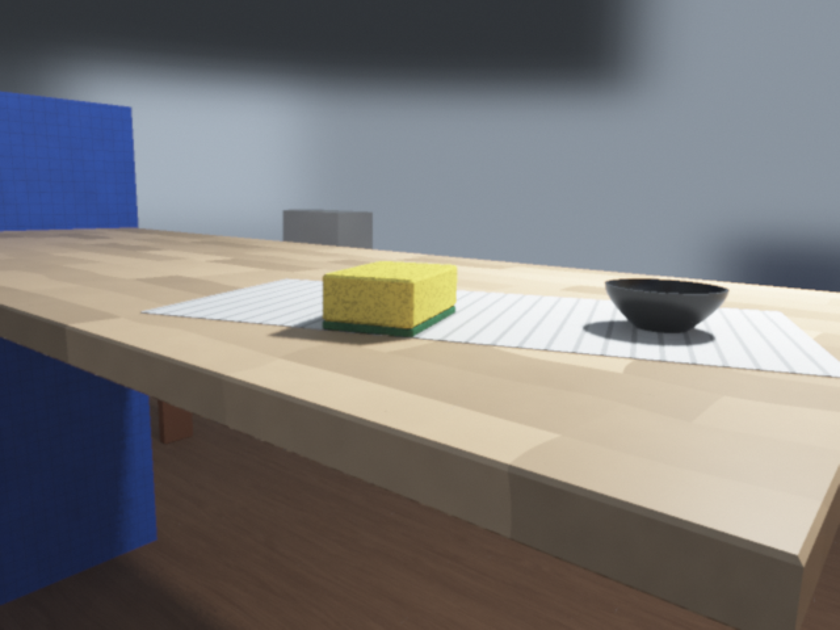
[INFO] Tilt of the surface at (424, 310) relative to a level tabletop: 89°
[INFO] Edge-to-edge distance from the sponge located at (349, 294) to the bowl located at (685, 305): 11.3 cm
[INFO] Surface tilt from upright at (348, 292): 0°
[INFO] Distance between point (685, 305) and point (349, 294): 22.5 cm
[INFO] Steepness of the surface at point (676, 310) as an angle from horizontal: 56°
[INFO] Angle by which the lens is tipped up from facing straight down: 79°
